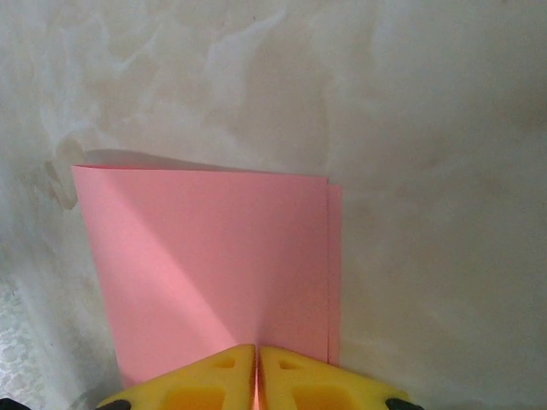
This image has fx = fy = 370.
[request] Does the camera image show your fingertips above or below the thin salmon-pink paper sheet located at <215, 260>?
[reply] Below
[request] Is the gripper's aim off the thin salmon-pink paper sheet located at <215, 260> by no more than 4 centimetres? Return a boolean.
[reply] True
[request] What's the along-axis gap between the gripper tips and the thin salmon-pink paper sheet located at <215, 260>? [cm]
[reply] 1.1 centimetres
